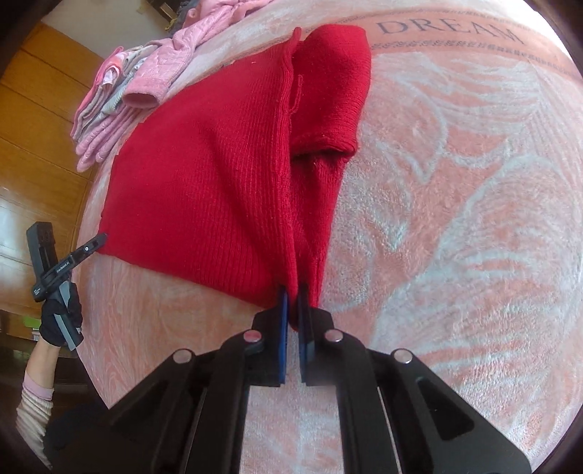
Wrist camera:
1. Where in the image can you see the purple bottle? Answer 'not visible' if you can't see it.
not visible
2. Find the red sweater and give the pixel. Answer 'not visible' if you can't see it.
column 226, row 164
